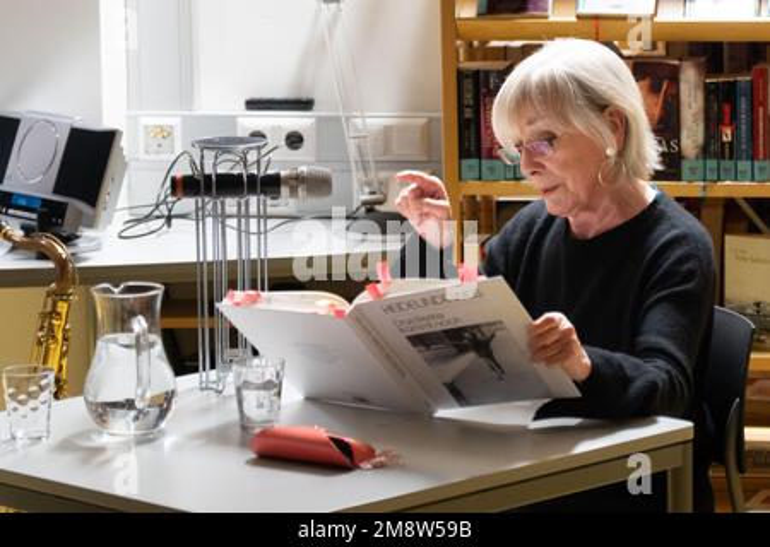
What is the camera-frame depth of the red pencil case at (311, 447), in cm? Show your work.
Edge pixels: (251, 439), (387, 457)
Real span across the view ≈ 18.7 cm
Span in the image = √((387 - 251)² + (457 - 439)²) = 137 px
Focal length ≈ 2000 px
Distance from the camera = focal length · real span / span in the image = 2000 · 18.7 / 137 = 273.0 cm
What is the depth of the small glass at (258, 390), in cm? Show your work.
Edge pixels: (256, 356), (256, 431)
Real span across the view ≈ 10.9 cm
Span in the image = 431 - 356 = 75 px
Distance from the camera = focal length · real span / span in the image = 2000 · 10.9 / 75 = 290.7 cm
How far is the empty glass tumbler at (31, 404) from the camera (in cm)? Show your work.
Edge pixels: (28, 364), (28, 442)
Real span across the view ≈ 11.1 cm
Span in the image = 442 - 364 = 78 px
Distance from the camera = focal length · real span / span in the image = 2000 · 11.1 / 78 = 284.6 cm
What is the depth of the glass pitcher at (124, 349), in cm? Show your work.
Edge pixels: (130, 281), (130, 435)
Real span across the view ≈ 22.0 cm
Span in the image = 435 - 281 = 154 px
Distance from the camera = focal length · real span / span in the image = 2000 · 22.0 / 154 = 285.7 cm
